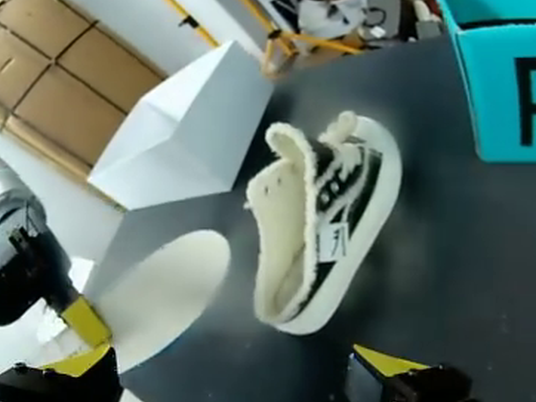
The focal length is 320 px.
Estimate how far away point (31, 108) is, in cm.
113.5
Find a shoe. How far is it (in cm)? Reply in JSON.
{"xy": [323, 201], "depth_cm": 26.0}
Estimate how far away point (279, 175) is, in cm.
31.5
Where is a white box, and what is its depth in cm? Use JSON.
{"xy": [181, 142], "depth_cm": 44.7}
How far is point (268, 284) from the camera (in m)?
0.309
